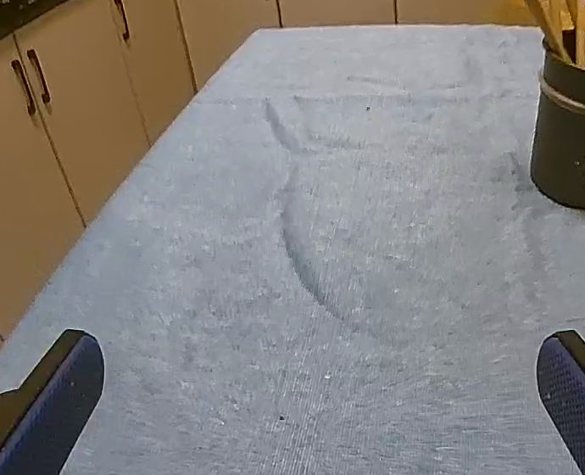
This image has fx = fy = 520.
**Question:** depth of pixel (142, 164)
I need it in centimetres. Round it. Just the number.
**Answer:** 43

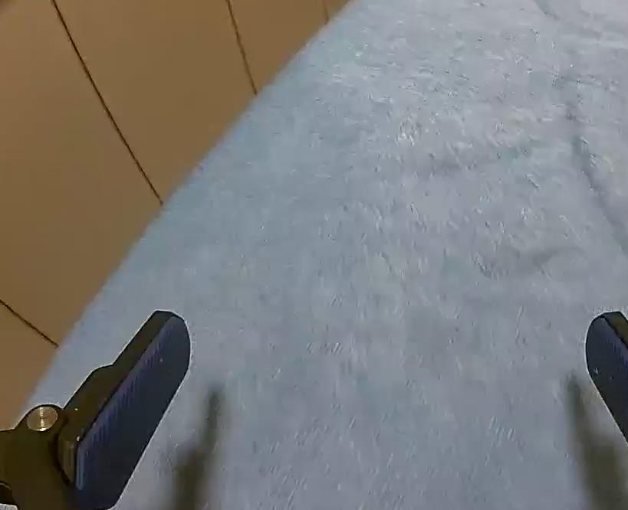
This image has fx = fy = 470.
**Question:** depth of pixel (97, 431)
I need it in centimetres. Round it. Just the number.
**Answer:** 7

